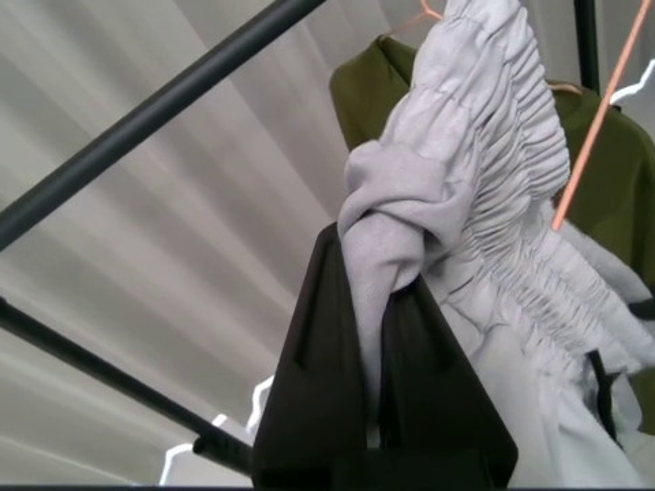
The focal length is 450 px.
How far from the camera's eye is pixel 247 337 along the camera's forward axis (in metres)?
1.425

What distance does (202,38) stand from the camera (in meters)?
0.911

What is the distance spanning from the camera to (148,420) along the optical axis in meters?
1.421

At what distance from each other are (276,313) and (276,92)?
27.34 inches

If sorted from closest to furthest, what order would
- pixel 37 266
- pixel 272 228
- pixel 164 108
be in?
pixel 164 108 → pixel 37 266 → pixel 272 228

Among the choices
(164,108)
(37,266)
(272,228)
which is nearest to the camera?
(164,108)

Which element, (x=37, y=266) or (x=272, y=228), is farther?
(x=272, y=228)

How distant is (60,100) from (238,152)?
384 millimetres

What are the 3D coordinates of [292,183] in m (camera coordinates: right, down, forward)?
(-0.093, -0.166, 1.190)

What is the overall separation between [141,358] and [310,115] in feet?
2.680

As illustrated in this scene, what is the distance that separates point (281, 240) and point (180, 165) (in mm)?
363

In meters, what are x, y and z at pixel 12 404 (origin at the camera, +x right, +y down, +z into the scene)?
(-0.852, 0.431, 1.171)

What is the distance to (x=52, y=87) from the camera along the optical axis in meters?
0.833

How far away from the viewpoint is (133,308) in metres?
1.189

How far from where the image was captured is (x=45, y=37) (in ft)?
2.593

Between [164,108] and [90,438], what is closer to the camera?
[164,108]

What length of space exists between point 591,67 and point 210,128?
757 mm

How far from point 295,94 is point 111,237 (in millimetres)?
567

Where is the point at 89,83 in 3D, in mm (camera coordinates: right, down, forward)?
(-468, -318, 857)

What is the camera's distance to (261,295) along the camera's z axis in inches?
53.55

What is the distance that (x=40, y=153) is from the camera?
879mm

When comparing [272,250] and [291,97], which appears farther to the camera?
[272,250]

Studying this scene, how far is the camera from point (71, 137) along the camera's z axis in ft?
2.927
